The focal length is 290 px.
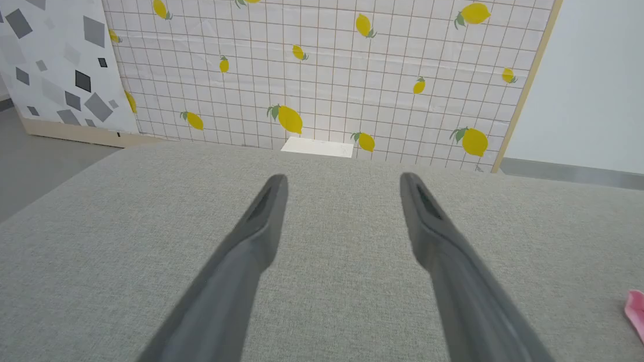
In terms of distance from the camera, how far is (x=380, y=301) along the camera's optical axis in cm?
21.9

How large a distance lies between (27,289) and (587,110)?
1.246m

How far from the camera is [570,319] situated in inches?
8.26

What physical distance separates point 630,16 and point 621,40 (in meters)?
0.064

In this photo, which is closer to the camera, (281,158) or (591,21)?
(281,158)

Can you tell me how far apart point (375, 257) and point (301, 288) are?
69 mm

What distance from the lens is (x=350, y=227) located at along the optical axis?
0.929 feet

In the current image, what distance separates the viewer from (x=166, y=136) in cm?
95.2

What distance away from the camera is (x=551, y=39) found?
2.403ft

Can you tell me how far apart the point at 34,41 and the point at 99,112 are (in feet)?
0.882

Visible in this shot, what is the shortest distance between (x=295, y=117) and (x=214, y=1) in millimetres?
360

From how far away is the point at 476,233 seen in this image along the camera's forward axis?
0.931ft

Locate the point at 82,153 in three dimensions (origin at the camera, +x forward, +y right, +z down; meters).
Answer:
(0.993, -0.827, -0.094)

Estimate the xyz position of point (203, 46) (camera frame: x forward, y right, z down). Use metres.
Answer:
(0.776, -0.327, -0.372)

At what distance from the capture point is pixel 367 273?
9.40 inches

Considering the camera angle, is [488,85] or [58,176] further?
[58,176]

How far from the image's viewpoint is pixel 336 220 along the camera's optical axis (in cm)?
29.2

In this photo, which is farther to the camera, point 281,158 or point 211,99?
point 211,99

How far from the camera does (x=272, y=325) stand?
0.202 metres

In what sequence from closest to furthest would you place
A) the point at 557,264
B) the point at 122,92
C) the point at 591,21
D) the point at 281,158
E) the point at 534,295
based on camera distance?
the point at 534,295 → the point at 557,264 → the point at 281,158 → the point at 591,21 → the point at 122,92

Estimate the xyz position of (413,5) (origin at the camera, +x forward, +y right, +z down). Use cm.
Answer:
(64.1, 21.5, -41.4)

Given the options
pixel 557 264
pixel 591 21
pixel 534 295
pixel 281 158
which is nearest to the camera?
pixel 534 295

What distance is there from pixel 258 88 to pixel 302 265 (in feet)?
2.247
